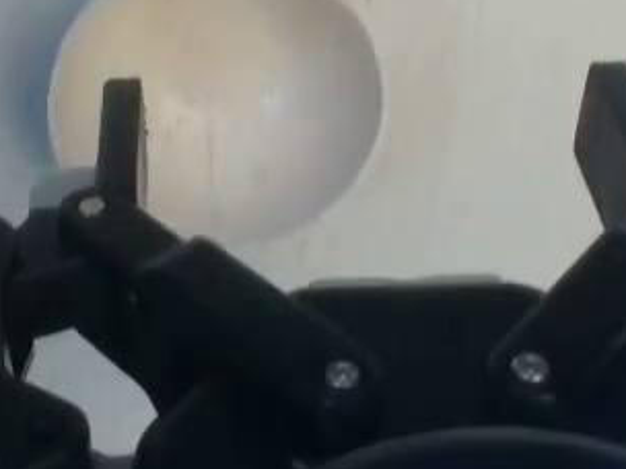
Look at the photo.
<question>Please tell me the depth of the surface at column 229, row 219 as seen from the camera. (in metres)</question>
<answer>about 0.481 m</answer>
<question>At which pixel can you see a bowl, and how far away, in metres? (Use "N/A" if it's out of view.)</question>
<answer>column 225, row 89, 0.488 m</answer>
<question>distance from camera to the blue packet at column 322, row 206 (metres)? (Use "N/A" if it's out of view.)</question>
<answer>N/A</answer>
<question>What's the depth to the surface at column 244, row 118 (metres)?</question>
<answer>about 0.492 m</answer>
